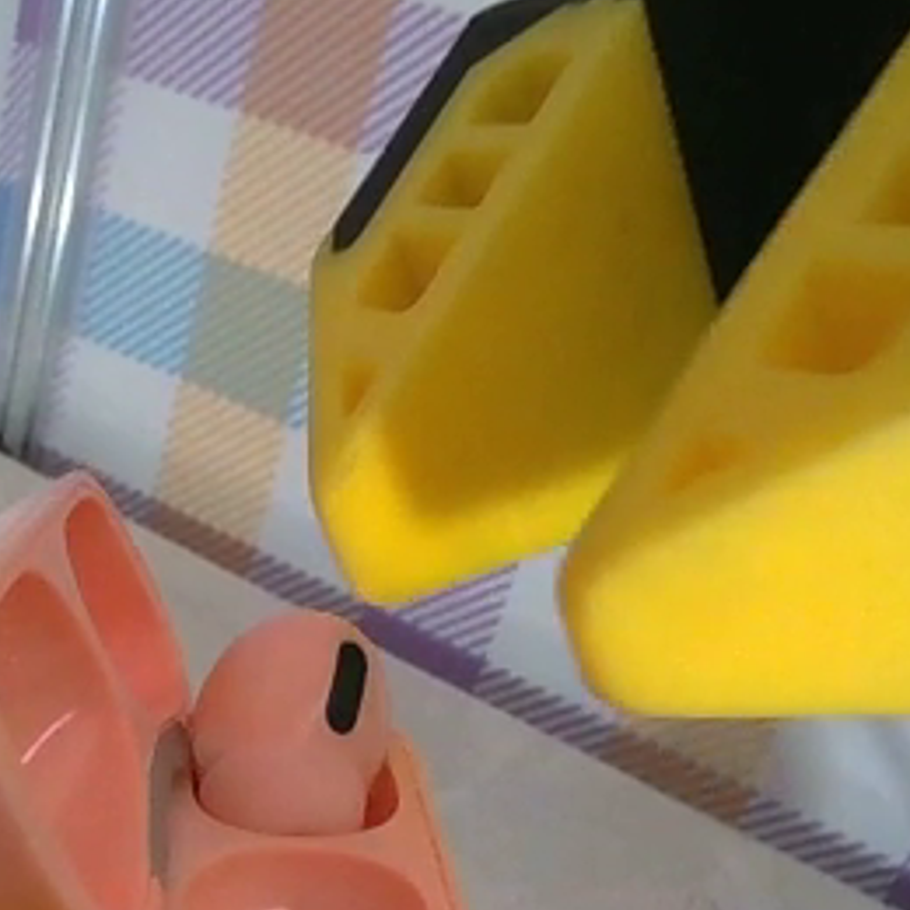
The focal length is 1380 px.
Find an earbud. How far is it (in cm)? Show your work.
Pixel: (288, 715)
Endpoints: (194, 724), (390, 724)
Apparent span = 390 - 194 = 196 px
Physical span ≈ 1.5 cm
Distance from the camera = focal length · physical span / apparent span = 1380 · 1.5 / 196 = 10.6 cm
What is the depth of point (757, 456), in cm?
9.5
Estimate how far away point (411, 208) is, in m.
0.140
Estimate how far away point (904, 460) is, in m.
0.091
